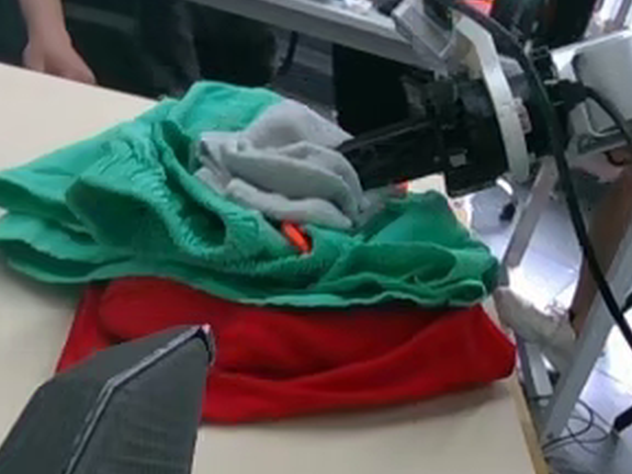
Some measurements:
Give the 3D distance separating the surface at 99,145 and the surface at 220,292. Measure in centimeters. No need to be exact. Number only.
12
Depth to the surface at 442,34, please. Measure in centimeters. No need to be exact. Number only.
44
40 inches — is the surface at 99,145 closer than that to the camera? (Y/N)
Y
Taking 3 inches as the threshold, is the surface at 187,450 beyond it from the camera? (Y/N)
Y
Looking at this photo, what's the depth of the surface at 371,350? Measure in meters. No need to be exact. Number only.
0.38
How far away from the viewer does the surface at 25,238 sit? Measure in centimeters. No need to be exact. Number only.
40
